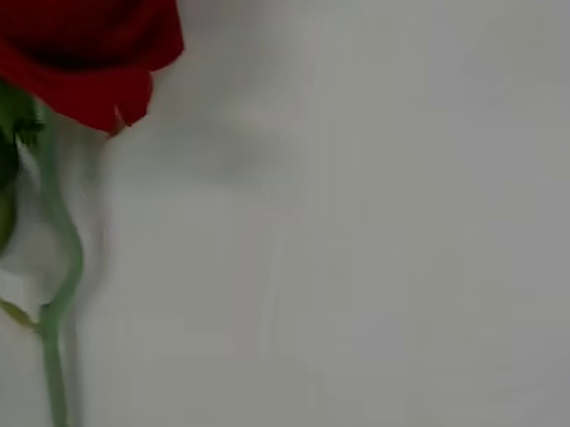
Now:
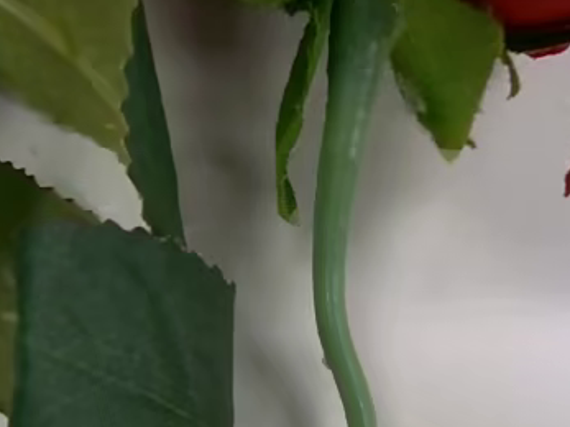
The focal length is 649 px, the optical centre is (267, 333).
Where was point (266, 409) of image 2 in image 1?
[137, 238]
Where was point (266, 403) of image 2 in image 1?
[137, 235]
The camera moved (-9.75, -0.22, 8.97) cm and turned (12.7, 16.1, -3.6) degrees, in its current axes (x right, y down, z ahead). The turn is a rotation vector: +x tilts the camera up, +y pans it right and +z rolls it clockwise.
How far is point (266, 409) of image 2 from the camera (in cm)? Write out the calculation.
In image 1: (137, 238)
Lens distortion: small
Corrected for the turn = (137, 238) rotated by (-12.7, -16.1, 3.6) degrees = (-66, 366)
Shift in x = -66 - 266 = -332 px
Pixels from centre = -66 - 267 = -333 px
Depth = (focal length × move right - pixels from centre × move ahead) / shift = (649 × (-9.75) - (-333) × 8.97) / (-332) = (-6327.75 - (-2987.01)) / (-332) = -3340.74 / (-332) = 10.1 cm
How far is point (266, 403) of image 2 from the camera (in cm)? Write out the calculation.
In image 1: (137, 235)
Lens distortion: small
Corrected for the turn = (137, 235) rotated by (-12.7, -16.1, 3.6) degrees = (-65, 363)
Shift in x = -65 - 266 = -331 px
Pixels from centre = -65 - 267 = -332 px
Depth = (focal length × move right - pixels from centre × move ahead) / shift = (649 × (-9.75) - (-332) × 8.97) / (-331) = (-6327.75 - (-2978.04)) / (-331) = -3349.71 / (-331) = 10.1 cm
